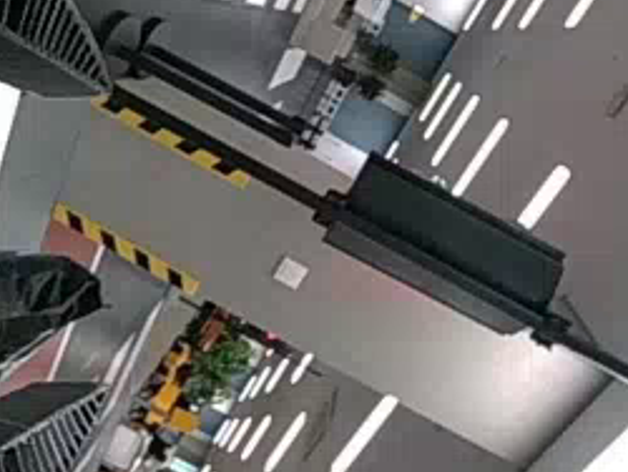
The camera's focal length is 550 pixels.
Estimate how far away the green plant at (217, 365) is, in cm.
873.7
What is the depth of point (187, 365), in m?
8.568
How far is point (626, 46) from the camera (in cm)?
426.6
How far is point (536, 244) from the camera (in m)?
1.704
